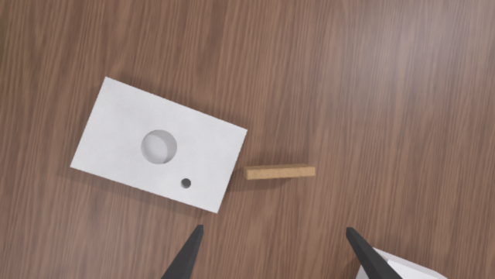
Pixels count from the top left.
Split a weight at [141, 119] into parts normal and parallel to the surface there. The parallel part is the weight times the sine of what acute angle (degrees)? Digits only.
0

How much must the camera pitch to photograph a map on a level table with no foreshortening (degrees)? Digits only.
8

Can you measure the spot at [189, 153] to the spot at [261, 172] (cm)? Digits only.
5.5

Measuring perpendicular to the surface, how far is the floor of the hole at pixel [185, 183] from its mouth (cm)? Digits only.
0.9

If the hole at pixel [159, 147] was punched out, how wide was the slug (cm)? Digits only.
2.6

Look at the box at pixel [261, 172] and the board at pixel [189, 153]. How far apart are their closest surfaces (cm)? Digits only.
0.8

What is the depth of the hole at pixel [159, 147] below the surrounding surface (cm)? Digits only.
0.7

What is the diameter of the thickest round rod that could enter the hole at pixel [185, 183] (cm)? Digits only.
0.8

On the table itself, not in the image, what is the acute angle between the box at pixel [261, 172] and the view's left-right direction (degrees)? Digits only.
2

